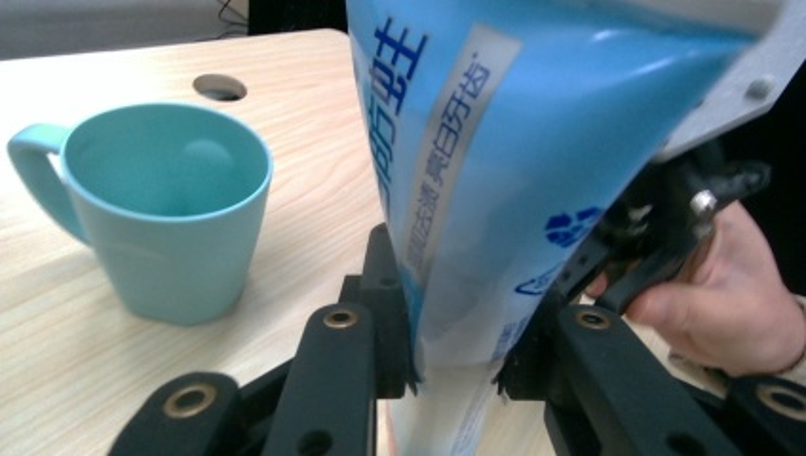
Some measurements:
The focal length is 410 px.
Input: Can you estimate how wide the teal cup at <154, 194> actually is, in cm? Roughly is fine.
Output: Around 9 cm, I'd say.
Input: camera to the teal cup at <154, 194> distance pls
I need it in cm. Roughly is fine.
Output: It's roughly 24 cm from the lens.
